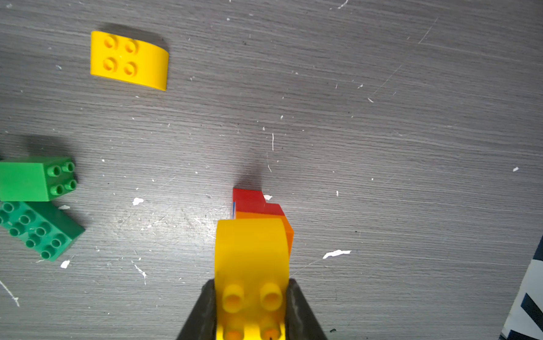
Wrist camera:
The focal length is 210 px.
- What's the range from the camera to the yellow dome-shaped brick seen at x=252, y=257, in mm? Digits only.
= 83
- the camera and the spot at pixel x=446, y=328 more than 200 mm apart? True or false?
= True.
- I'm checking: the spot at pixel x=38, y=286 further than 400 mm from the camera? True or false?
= False.
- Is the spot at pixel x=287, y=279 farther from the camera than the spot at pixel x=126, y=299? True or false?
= False.
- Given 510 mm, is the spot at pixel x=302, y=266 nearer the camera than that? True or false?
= True.
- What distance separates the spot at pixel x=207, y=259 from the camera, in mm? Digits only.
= 226
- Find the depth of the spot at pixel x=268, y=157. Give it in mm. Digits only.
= 215
